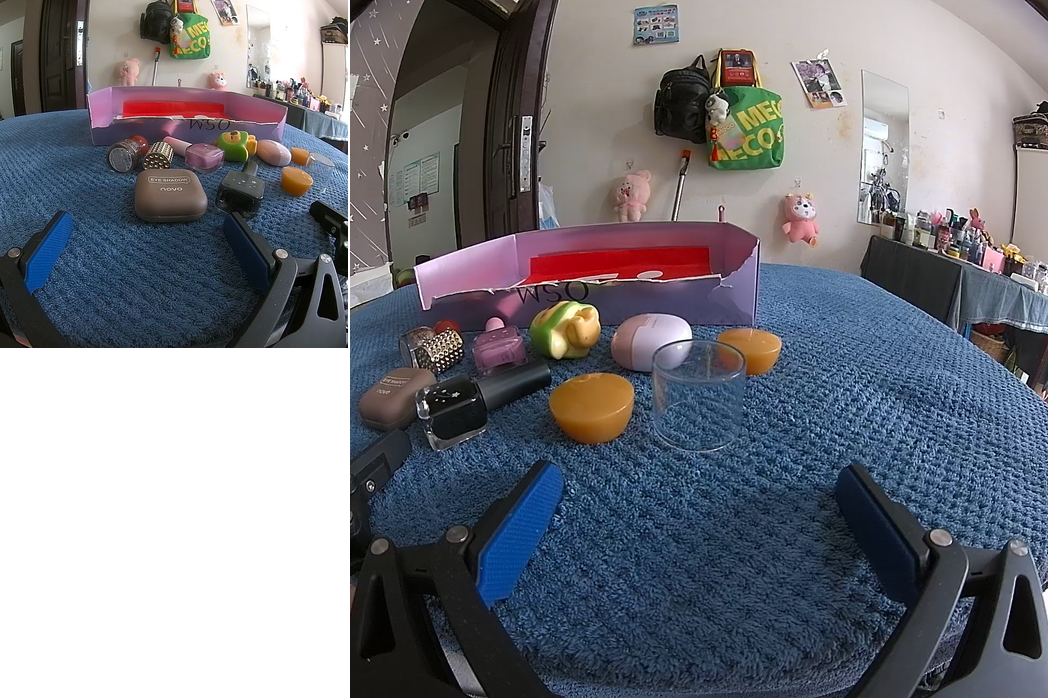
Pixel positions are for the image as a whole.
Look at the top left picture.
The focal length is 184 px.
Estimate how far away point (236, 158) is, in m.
0.189
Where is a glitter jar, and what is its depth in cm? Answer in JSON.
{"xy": [123, 156], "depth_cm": 17.0}
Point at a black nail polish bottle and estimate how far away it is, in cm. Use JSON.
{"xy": [240, 195], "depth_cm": 11.2}
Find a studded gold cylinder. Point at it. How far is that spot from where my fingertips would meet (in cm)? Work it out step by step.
Where the fingertips would meet: pixel (146, 209), depth: about 13.1 cm
Studded gold cylinder: pixel (158, 156), depth: about 16.3 cm
Ahead = object depth - fingertip depth = 16.3 - 13.1 = 3.2 cm
Right of the fingertips: about 1.0 cm
Down from the fingertips: about -3.9 cm
Distance = sqrt(ahead^2 + right^2 + down^2) = sqrt(3.2^2 + 1.0^2 + (-3.9)^2) = 5.1 cm
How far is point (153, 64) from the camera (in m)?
1.317
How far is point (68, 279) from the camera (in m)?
0.073
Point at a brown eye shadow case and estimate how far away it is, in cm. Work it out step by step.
Pixel: (170, 199)
Edges: (135, 195), (206, 195)
Apparent size = 206 - 135 = 71 px
True size: about 4.7 cm
Distance = focal length * true size / apparent size = 184 * 4.7 / 71 = 12.2 cm
